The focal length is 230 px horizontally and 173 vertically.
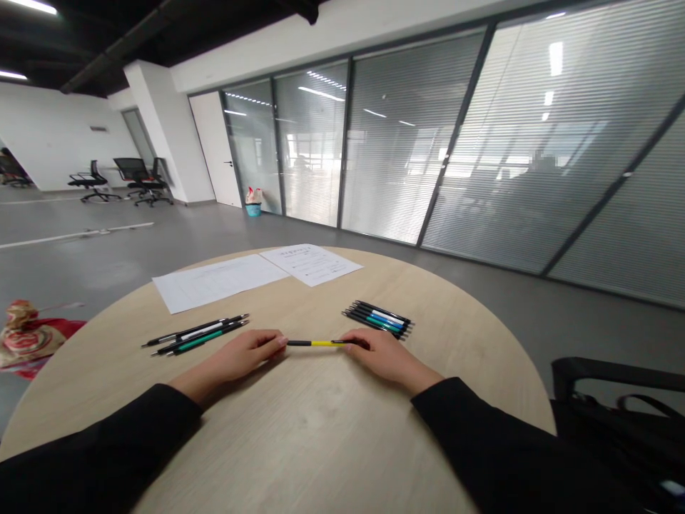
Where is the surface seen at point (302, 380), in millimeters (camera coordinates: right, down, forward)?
(-62, 254, 347)

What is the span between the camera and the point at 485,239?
3145 millimetres

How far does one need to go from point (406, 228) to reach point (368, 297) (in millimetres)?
5728

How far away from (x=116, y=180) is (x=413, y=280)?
6534 millimetres

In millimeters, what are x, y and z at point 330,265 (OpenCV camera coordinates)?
(-40, 38, 726)

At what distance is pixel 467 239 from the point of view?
302.5 cm

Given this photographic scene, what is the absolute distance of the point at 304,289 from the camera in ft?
1.944

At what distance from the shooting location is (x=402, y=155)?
6612mm

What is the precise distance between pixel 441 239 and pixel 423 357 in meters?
2.752

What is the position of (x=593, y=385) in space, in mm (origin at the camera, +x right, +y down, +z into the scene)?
(615, 420, 594)

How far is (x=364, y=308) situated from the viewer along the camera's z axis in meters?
0.525

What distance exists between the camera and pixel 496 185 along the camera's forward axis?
17.434ft

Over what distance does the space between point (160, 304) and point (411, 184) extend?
7258 mm

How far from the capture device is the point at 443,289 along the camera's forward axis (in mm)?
635

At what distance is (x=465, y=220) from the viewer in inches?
143.86

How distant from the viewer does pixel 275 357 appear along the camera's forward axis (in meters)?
0.378
